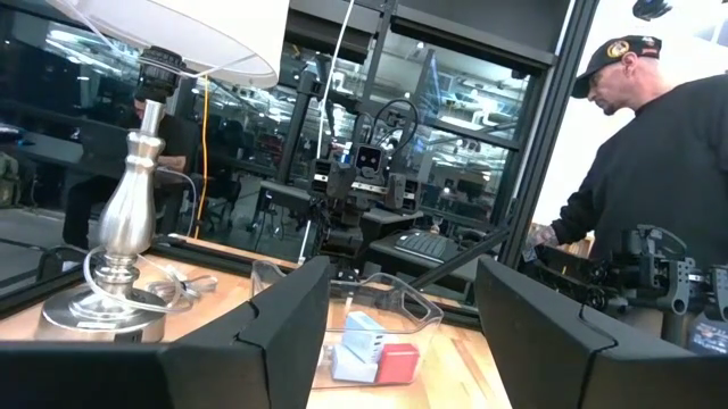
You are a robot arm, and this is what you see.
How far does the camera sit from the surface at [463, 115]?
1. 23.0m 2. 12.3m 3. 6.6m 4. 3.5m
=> 4.
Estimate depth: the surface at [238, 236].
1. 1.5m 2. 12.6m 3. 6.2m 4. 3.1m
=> 4.
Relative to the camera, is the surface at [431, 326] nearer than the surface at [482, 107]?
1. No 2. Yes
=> 2.
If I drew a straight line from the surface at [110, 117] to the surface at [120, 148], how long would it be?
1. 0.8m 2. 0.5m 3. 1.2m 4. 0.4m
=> 3.
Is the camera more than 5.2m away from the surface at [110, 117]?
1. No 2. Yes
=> 1.
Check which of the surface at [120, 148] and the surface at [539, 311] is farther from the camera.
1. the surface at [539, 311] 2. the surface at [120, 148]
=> 2.
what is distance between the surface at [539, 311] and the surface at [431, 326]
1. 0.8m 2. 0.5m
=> 2.
